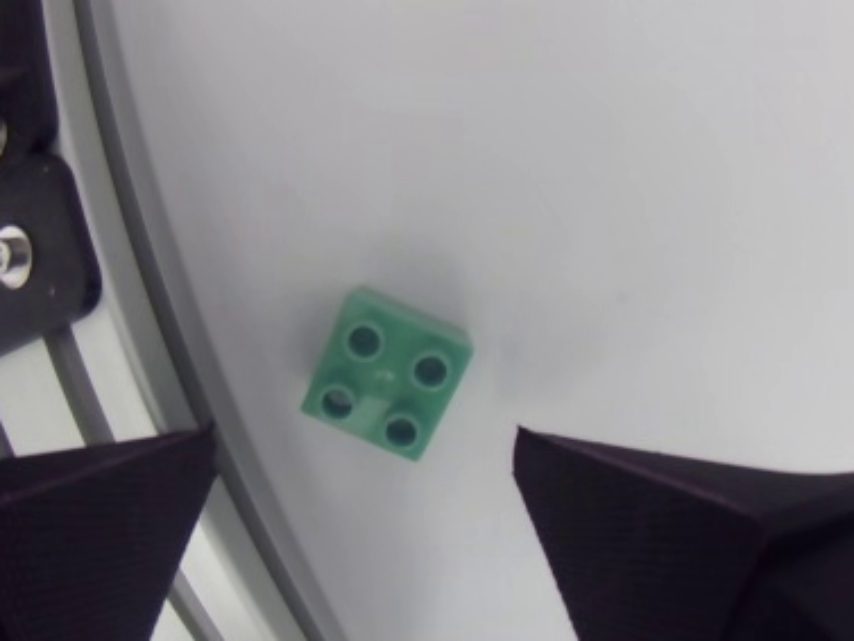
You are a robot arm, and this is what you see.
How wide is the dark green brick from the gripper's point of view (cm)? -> 3 cm or so.
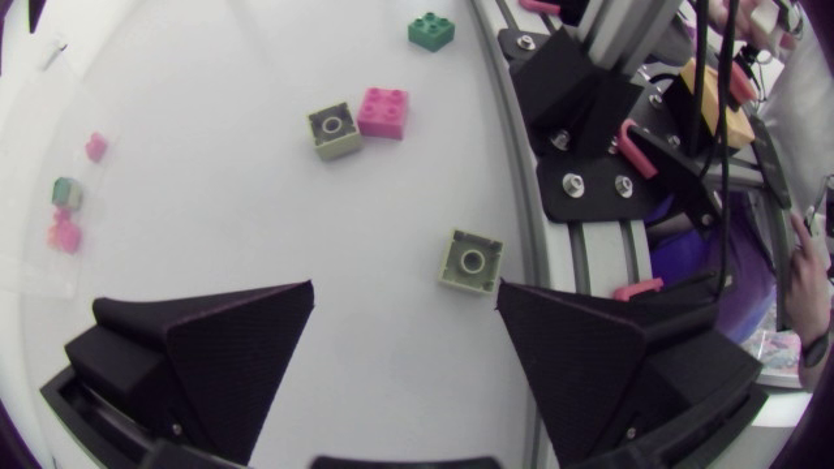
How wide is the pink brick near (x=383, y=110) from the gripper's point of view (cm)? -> 3 cm or so.
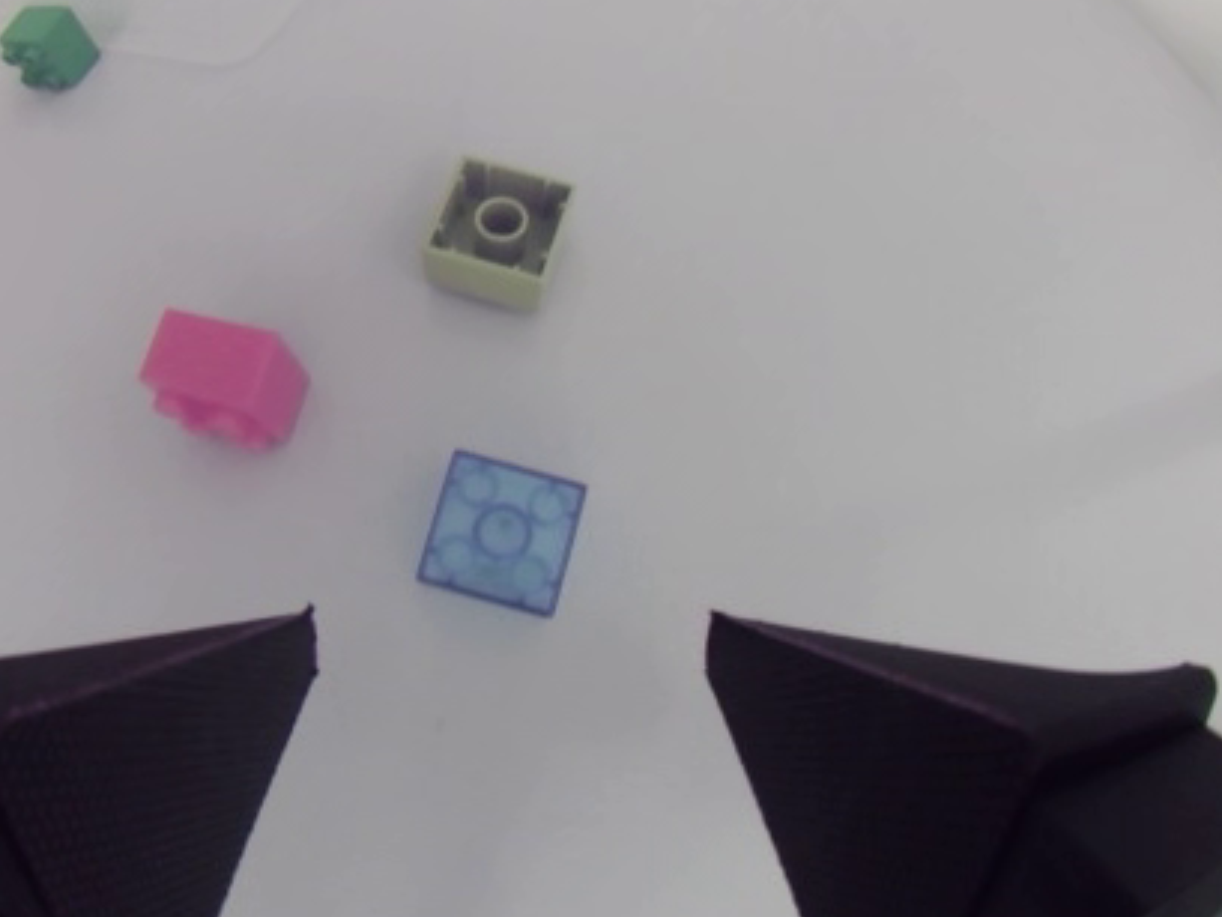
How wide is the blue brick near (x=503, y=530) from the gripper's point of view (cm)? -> 3 cm or so.
